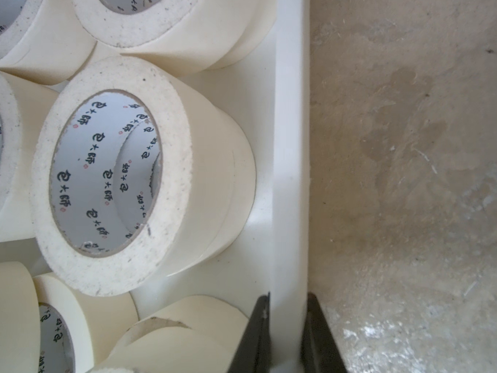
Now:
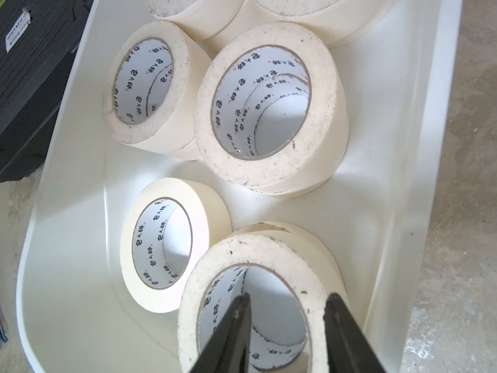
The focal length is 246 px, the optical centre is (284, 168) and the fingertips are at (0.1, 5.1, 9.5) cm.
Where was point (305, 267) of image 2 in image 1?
out of view
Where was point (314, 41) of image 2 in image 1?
[157, 79]
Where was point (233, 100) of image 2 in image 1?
[93, 162]
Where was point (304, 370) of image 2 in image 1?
out of view
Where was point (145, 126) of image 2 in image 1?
out of view
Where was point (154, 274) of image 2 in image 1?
out of view
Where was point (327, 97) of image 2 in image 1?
[181, 157]
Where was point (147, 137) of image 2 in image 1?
out of view
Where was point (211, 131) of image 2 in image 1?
[52, 219]
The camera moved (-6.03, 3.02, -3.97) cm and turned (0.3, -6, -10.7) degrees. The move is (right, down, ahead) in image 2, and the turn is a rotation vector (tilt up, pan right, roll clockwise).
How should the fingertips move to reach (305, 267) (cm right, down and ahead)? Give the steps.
In image 1: out of view, so can't triangulate
Depth ≈ 14.2 cm
Right of the camera ≈ 1.2 cm
Down from the camera ≈ 5.3 cm
Offset = (right, down, depth) - fingertips = (1.2, 5.3, 14.2) - (0.1, 5.1, 9.5) = (1.1, 0.2, 4.7) cm
Is that point where the fingertips would close? no
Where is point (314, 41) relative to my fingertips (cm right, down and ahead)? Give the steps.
In image 1: (157, 79)
Lens distortion: small
With the camera's turn undone = (157, 79) rotated by (-0.3, 6, 10.7) degrees = (206, 66)
Parallax in x = 206 - 314 = -108 px
Pixels from centre = 206 - 284 = -78 px
Depth = (focal length * move right - pixels from centre * move ahead) / parallax = (246 * (-6.03) - (-78) * (-3.97)) / (-108) = (-1483.38 - 309.66) / (-108) = -1793.04 / (-108) = 16.6 cm
Right of the camera ≈ 2.0 cm
Down from the camera ≈ -8.0 cm
Offset = (right, down, depth) - fingertips = (2.0, -8.0, 16.6) - (0.1, 5.1, 9.5) = (1.9, -13.1, 7.1) cm
Is that point where the fingertips would close? no
